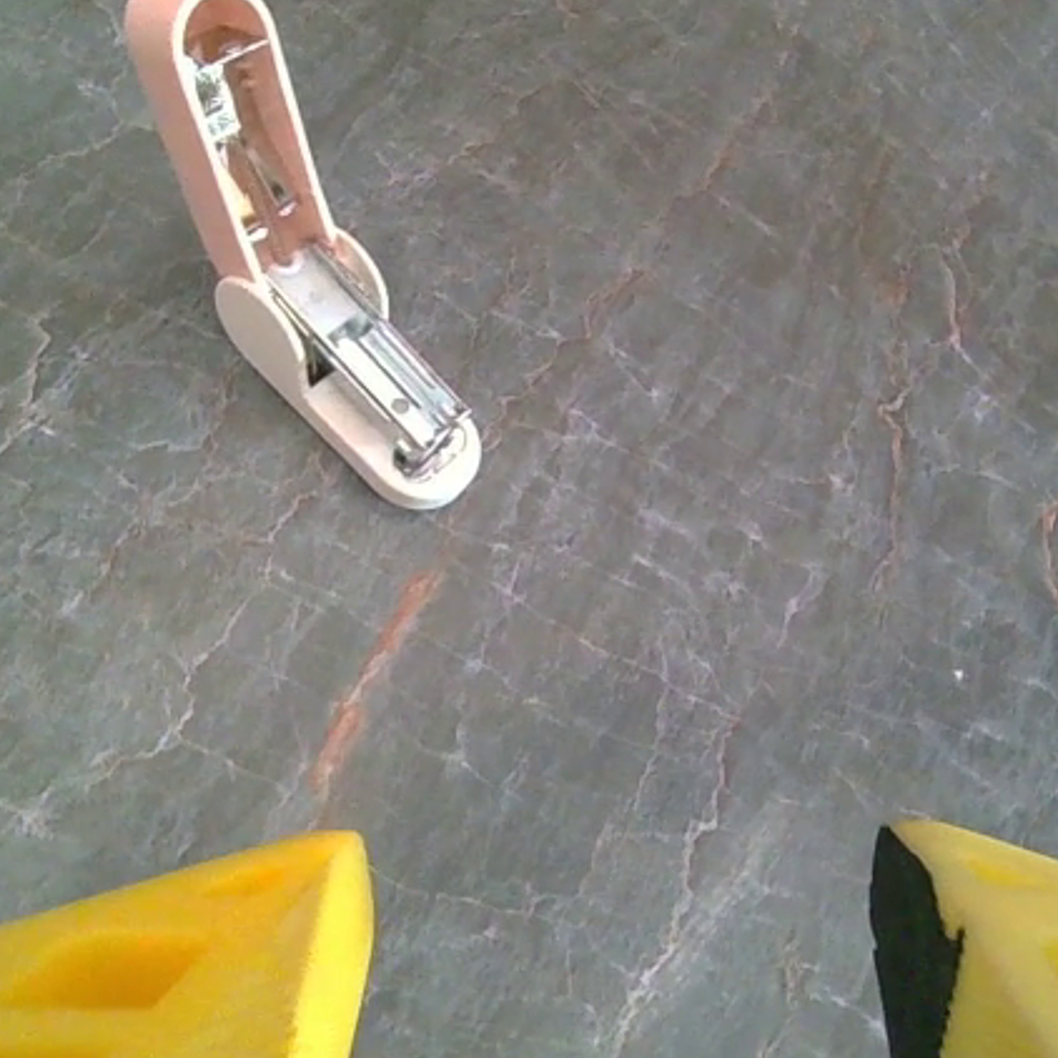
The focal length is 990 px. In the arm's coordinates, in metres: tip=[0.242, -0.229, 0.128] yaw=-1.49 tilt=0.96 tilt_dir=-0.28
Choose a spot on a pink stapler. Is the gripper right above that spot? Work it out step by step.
Pink stapler: pixel (332, 334)
Going straight down, the gripper lands at: (357, 916)
Offset right in the image ≈ -0.022 m
Offset up in the image ≈ 0.114 m
Image right, in the arm's axes = (cos(yaw), sin(yaw)) = (cos(-1.49), sin(-1.49)) = (0.081, -0.997)
Image up, in the arm's axes = (-sin(yaw), cos(yaw)) = (0.997, 0.081)
Move = offset right × image right + offset up × image up = -0.022 × (0.081, -0.997) + 0.114 × (0.997, 0.081) = (0.112, 0.031) m
Target = tip + move = (0.242, -0.229) + (0.112, 0.031) = (0.354, -0.198) m
Distance to move = √(0.112² + 0.031²) = 0.116 m
Lined up (within 0.02 m)? 0.116 ≥ 0.02, so no
